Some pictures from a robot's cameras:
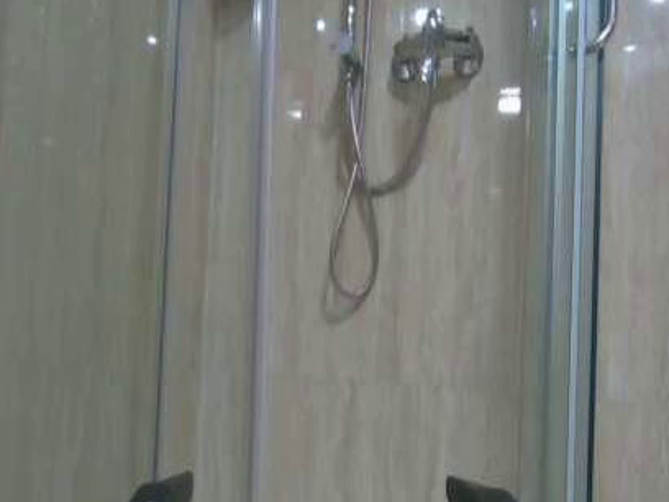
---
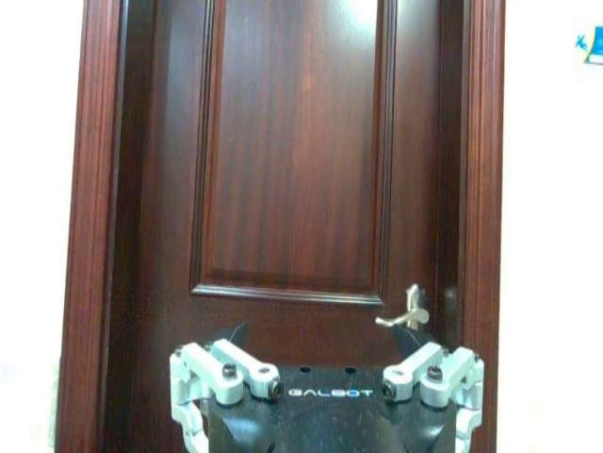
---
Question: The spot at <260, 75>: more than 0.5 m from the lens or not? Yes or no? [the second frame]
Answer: yes

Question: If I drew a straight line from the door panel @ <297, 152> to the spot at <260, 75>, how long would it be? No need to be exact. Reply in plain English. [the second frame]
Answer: It's about 0.2 m.

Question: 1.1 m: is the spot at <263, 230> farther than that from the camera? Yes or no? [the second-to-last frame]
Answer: no

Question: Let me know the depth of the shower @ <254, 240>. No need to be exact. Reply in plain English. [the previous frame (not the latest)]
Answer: Maybe 0.6 m.

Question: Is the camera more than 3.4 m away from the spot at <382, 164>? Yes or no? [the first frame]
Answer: no

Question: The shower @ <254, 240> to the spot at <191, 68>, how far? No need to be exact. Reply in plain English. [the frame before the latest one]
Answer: They're about 0.8 m apart.

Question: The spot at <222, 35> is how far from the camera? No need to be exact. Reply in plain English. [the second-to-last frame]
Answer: Somewhere near 1.5 m.

